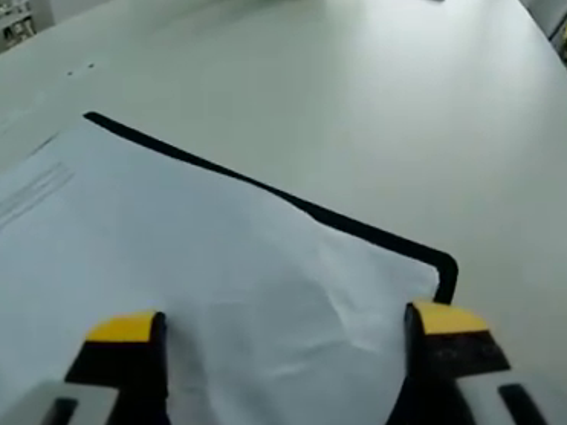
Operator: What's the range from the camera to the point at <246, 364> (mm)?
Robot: about 112 millimeters
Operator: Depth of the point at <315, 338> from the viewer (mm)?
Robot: about 117 millimeters
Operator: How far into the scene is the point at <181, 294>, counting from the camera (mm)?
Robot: about 133 millimeters
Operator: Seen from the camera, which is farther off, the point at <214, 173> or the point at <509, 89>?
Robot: the point at <509, 89>
